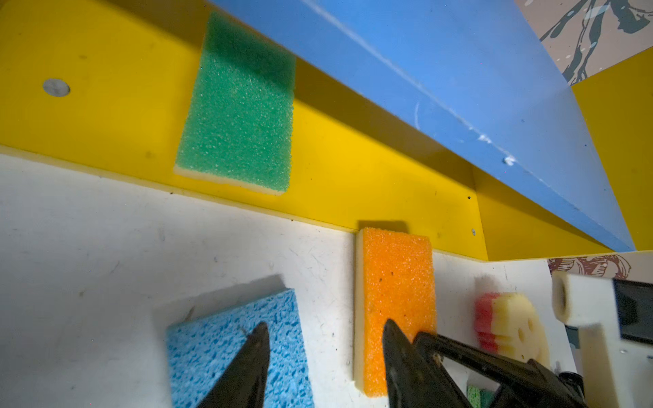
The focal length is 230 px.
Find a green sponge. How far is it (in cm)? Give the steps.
Location: (240, 113)
Edges: (192, 92), (292, 114)
Size in the image = sqrt((292 - 192)^2 + (114 - 92)^2) = 102 px
Real size ≈ 6.7 cm
Depth = focal length * real size / size in the image = 230 * 6.7 / 102 = 15.1 cm
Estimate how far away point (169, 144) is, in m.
0.145
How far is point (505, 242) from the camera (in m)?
0.320
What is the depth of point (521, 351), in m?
0.269
